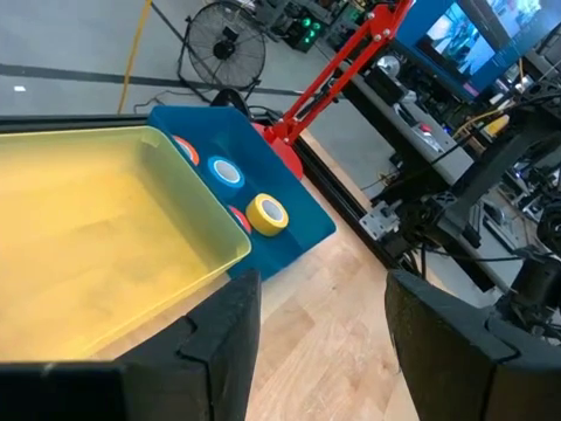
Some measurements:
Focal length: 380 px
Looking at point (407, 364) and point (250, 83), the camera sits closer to point (407, 364).
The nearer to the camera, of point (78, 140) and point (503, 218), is point (78, 140).
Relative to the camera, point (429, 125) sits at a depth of 1.20m.
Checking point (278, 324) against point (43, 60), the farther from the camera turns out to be point (43, 60).
